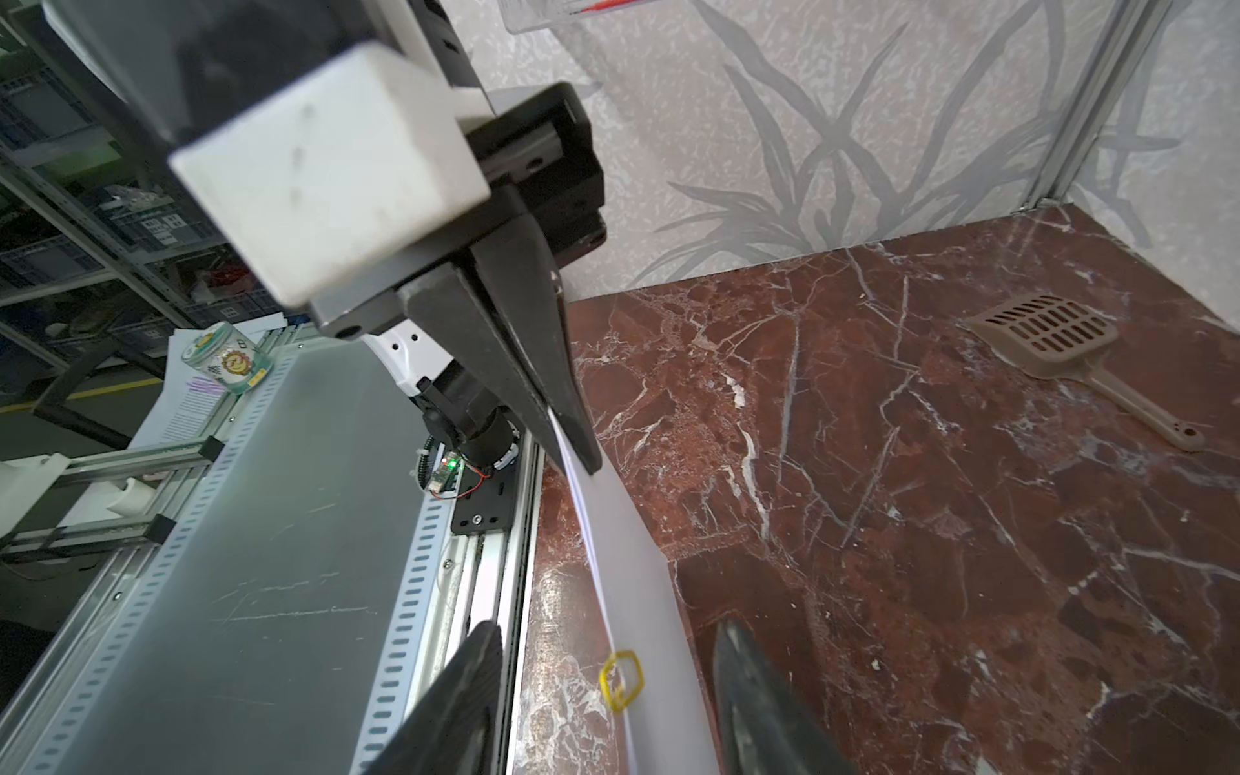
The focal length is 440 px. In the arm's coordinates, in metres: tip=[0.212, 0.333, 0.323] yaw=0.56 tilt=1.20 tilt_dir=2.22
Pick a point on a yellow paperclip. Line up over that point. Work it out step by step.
Yellow paperclip: pixel (617, 701)
Spot straight below the gripper: (632, 671)
Offset right in the picture ≈ -0.005 m
Offset up in the picture ≈ -0.005 m
Picture right, in the arm's axes = (cos(yaw), sin(yaw)) = (cos(0.56), sin(0.56)) = (0.847, 0.531)
Picture up, in the arm's axes = (-sin(yaw), cos(yaw)) = (-0.531, 0.847)
Move = offset right × picture right + offset up × picture up = -0.005 × (0.847, 0.531) + (-0.005) × (-0.531, 0.847) = (-0.002, -0.007) m
Goal = tip + move = (0.212, 0.333) + (-0.002, -0.007) = (0.210, 0.326) m
Length of the move = √((-0.002)² + (-0.007)²) = 0.007 m
Already lined up (within 0.02 m)? 0.007 < 0.02, so yes
